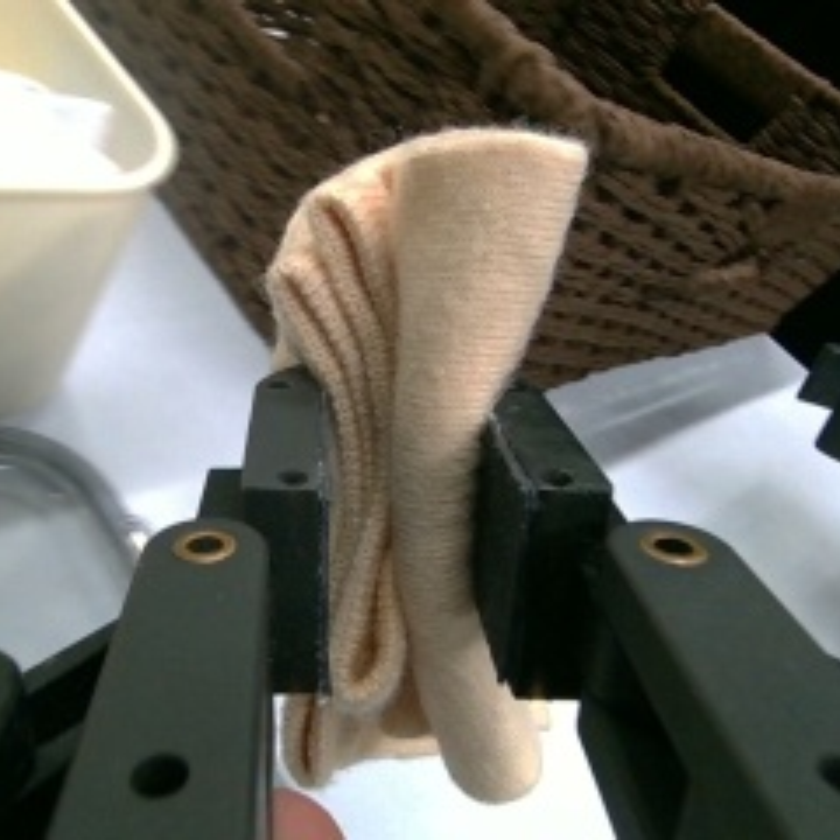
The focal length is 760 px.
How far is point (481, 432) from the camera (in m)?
0.094
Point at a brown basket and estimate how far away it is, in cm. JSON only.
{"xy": [750, 180], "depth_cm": 22.9}
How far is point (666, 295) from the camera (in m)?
0.315
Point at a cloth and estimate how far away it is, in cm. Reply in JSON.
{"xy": [414, 260], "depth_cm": 9.1}
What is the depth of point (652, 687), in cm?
6.1
